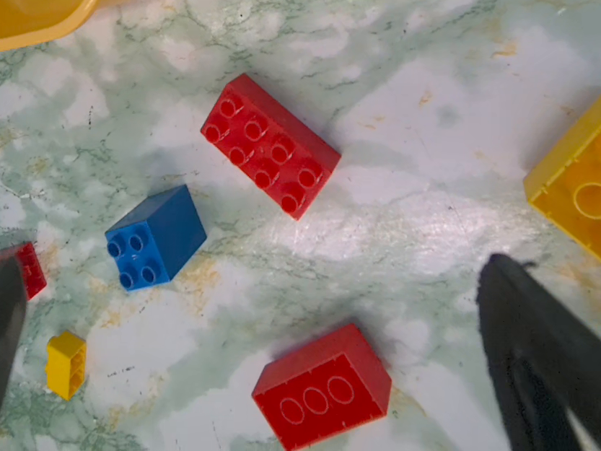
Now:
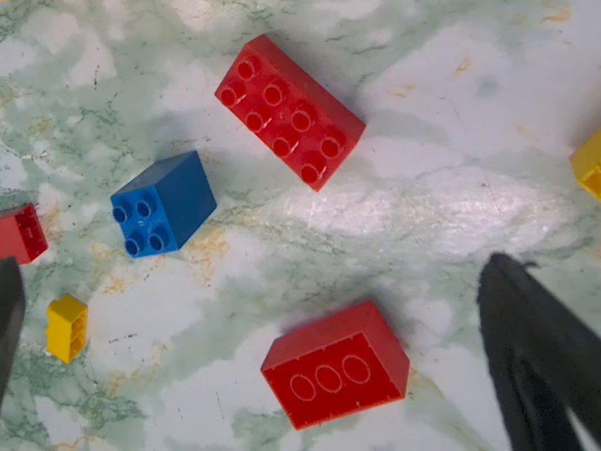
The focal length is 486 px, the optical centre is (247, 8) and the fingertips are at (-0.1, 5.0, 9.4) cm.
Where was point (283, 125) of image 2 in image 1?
[264, 158]
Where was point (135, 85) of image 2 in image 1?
[127, 124]
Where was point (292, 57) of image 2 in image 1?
[271, 93]
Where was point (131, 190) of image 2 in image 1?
[125, 225]
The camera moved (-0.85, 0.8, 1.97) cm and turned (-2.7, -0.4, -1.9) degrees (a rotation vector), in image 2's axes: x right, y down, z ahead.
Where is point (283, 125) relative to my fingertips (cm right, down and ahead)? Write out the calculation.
In image 1: (264, 158)
Lens distortion: small
With the camera's turn undone = (264, 158) rotated by (2.7, 0.4, 1.9) degrees = (263, 134)
Shift in x = 263 - 283 = -20 px
Pixels from centre = 263 - 247 = 16 px
Depth = (focal length * move right - pixels from centre * move ahead) / shift = (486 * (-0.85) - 16 * 1.97) / (-20) = (-413.1 - 31.52) / (-20) = -444.62 / (-20) = 22.2 cm
Right of the camera ~ 1.6 cm
Down from the camera ~ 5.0 cm
From the fingertips = (right, down, depth) - fingertips = (1.6, 5.0, 22.2) - (-0.1, 5.0, 9.4) = (1.7, 0.0, 12.8) cm
Is that point where the fingertips would close? no
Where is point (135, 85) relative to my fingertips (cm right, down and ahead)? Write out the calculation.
In image 1: (127, 124)
Lens distortion: small, but non-square pixels can throw off triangulation
Estimated depth ~ 27.7 cm
Right of the camera ~ -6.4 cm
Down from the camera ~ 4.1 cm
From the fingertips = (right, down, depth) - fingertips = (-6.4, 4.1, 27.7) - (-0.1, 5.0, 9.4) = (-6.3, -0.9, 18.3) cm
Is that point where the fingertips would close? no
